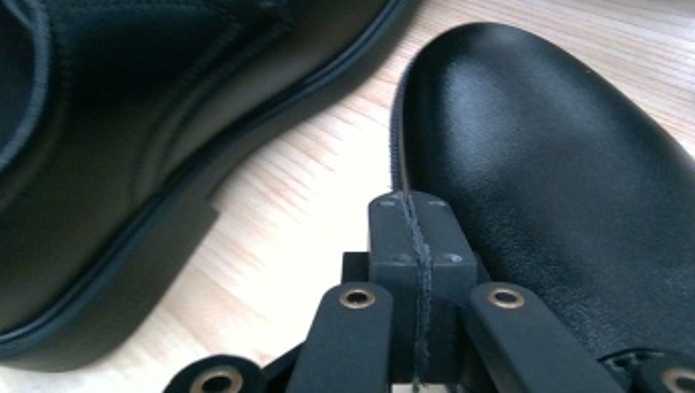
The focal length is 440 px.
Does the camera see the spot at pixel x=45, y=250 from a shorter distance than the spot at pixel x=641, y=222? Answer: No
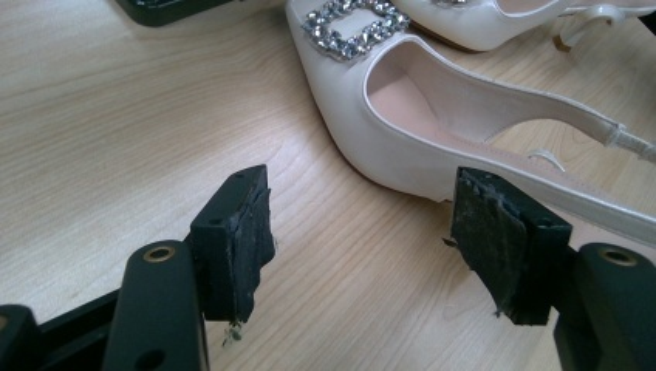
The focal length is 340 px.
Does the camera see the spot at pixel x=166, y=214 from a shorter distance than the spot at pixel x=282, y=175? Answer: Yes
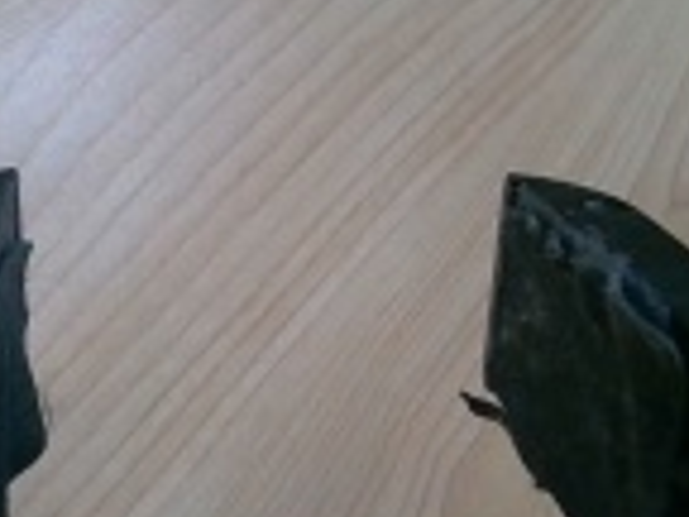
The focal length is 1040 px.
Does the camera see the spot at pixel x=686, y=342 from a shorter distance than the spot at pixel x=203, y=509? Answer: Yes
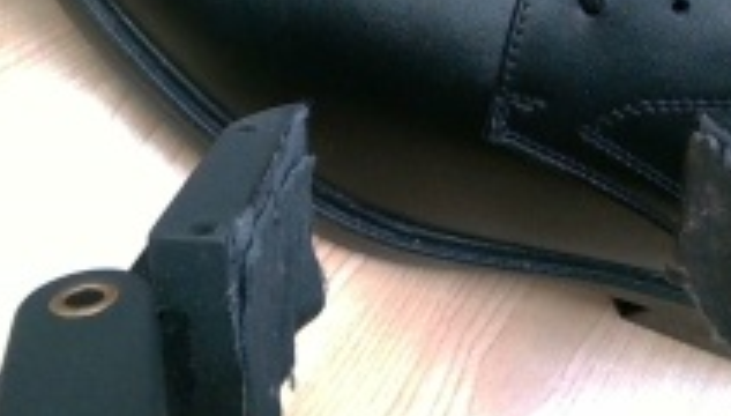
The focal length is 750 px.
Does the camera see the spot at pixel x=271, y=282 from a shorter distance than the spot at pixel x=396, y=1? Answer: Yes
